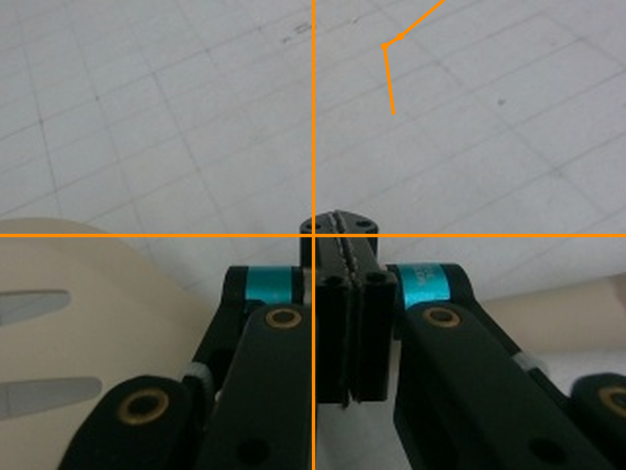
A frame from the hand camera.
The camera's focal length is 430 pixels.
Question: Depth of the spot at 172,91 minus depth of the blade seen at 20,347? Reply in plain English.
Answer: Something like 2.7in.

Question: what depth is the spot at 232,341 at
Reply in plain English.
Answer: Roughly 2.8in from the viewpoint.

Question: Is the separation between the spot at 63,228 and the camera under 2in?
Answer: no

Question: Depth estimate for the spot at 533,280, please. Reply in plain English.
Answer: 4.4in, roughly.

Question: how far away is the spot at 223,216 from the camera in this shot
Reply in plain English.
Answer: The spot at 223,216 sits about 5.2in away.

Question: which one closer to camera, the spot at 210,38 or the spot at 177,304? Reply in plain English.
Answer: The spot at 177,304 is nearer the lens.

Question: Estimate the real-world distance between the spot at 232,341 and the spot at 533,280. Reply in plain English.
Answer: About 3.2in, straight-line.

